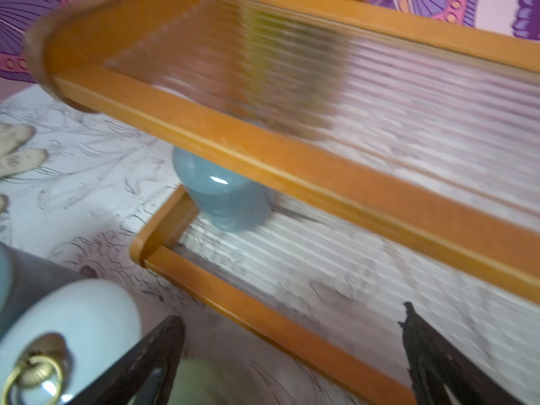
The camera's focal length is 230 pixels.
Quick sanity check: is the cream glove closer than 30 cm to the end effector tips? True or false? False.
